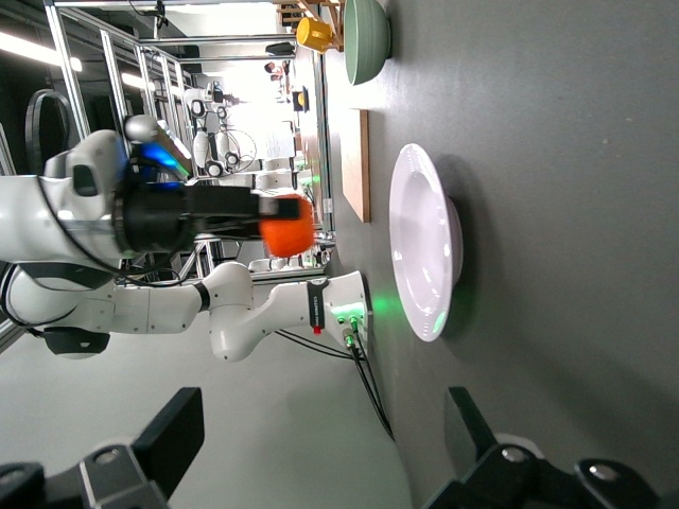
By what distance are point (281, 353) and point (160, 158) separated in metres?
0.871

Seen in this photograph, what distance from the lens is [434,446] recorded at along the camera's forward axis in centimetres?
57.9

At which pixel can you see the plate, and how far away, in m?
[424, 244], 0.503 m

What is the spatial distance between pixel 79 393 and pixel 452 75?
117.4cm

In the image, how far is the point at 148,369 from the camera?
3.776ft

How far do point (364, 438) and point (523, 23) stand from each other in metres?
0.814

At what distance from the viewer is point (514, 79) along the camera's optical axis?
0.974ft

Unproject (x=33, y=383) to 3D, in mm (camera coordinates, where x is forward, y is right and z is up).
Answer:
(1125, -857, -354)

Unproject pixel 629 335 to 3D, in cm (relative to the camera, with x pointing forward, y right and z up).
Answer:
(21.4, 15.1, -4.2)

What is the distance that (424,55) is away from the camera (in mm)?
473

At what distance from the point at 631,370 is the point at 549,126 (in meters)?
0.153

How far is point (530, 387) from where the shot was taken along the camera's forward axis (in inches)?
12.32

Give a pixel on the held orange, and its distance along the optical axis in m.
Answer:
[288, 225], 0.373 m

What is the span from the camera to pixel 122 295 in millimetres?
915

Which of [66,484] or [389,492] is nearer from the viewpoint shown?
[66,484]

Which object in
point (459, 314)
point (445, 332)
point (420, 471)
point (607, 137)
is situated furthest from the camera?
point (420, 471)

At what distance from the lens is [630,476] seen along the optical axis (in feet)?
0.307

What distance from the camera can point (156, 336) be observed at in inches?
52.00
